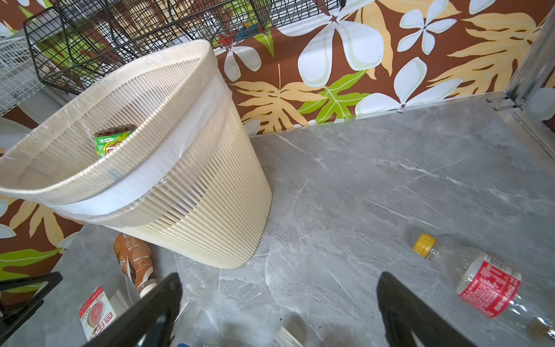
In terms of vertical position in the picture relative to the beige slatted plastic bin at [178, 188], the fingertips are further down.
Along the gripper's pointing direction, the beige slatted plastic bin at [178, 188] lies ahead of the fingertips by 11.1 cm.
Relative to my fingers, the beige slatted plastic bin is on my left.
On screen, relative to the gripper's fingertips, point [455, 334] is lower.
